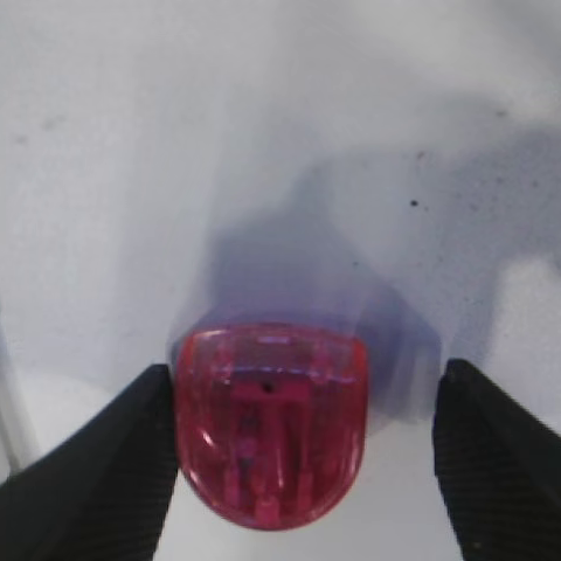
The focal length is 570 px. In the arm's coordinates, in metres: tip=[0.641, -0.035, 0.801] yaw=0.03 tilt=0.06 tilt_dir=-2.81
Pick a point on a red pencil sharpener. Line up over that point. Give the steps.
Red pencil sharpener: pixel (271, 427)
Spot straight below the gripper: (301, 378)
Gap right in the picture ≈ -0.005 m
Gap up in the picture ≈ -0.001 m
Picture right, in the arm's axes = (cos(yaw), sin(yaw)) = (cos(0.03), sin(0.03)) = (1.000, 0.030)
Picture up, in the arm's axes = (-sin(yaw), cos(yaw)) = (-0.030, 1.000)
Move = gap right × picture right + gap up × picture up = -0.005 × (1.000, 0.030) + (-0.001) × (-0.030, 1.000) = (-0.005, -0.001) m
Goal = tip + move = (0.641, -0.035) + (-0.005, -0.001) = (0.636, -0.036) m
Length of the move = √((-0.005)² + (-0.001)²) = 0.005 m
Lined up to begin with (within 0.02 m)? 0.005 < 0.02, so yes
